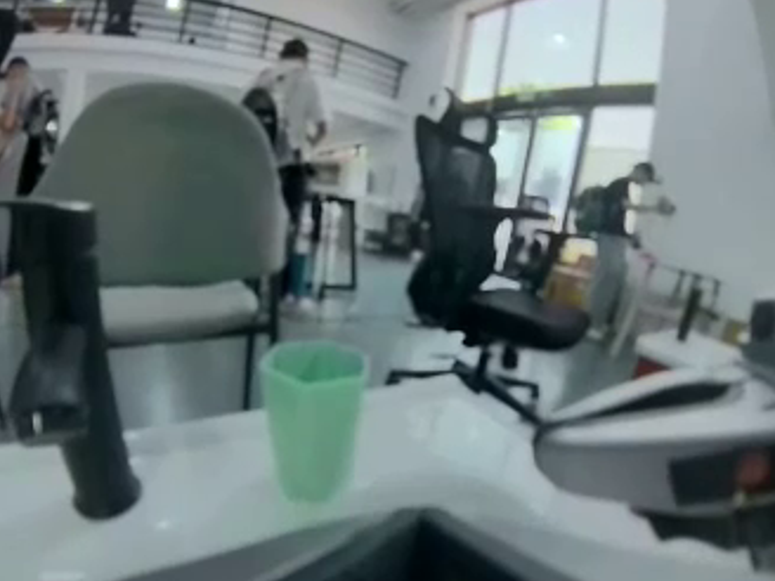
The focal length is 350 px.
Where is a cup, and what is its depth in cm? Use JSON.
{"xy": [317, 416], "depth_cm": 19.7}
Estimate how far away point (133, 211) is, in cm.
40.0
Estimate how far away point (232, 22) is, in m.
3.85
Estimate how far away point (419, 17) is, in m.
5.31
